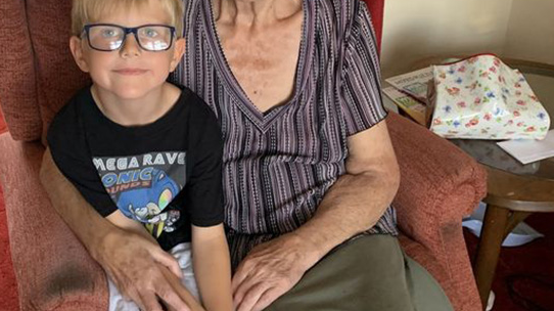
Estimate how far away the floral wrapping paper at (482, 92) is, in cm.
155.5
